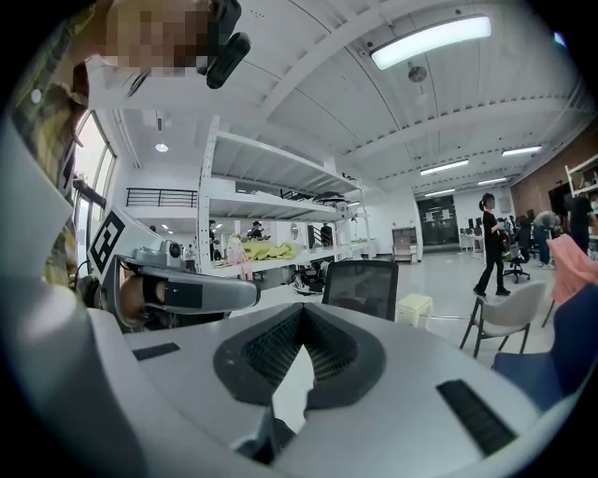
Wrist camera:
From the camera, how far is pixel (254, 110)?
Roughly 57.6 in.
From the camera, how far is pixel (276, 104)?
Roughly 50.8 in.
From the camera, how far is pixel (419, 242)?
Roughly 166.3 in.
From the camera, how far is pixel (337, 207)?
Roughly 56.9 in.
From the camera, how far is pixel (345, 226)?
Roughly 93.0 in.
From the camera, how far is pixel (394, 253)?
Roughly 188.5 in.
